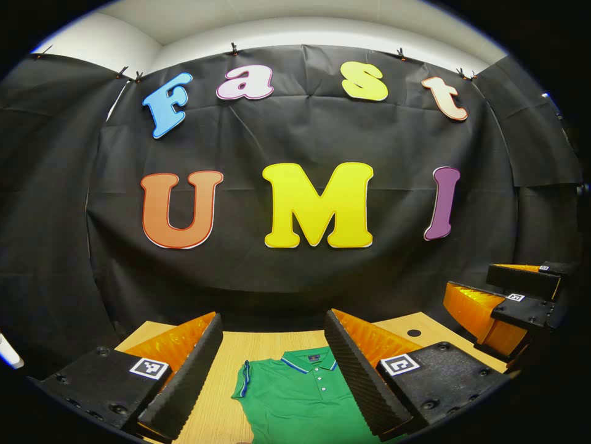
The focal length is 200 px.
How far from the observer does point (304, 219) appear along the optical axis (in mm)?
547

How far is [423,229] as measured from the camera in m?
0.58

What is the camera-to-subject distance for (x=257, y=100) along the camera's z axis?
532 millimetres

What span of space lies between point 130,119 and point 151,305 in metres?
0.82

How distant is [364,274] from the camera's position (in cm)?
56.8

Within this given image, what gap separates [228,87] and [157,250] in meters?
0.68

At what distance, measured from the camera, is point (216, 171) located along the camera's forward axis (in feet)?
1.75

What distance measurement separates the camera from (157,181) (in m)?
0.50

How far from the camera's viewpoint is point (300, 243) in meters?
0.55

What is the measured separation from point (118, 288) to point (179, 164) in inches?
22.59

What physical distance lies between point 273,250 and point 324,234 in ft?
0.50

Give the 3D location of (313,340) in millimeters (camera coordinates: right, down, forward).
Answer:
(66, 402, 497)

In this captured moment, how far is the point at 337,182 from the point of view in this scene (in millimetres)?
555

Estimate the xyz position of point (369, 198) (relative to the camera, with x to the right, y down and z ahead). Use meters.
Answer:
(0.225, -0.079, 0.564)

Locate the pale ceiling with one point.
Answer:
(311, 10)
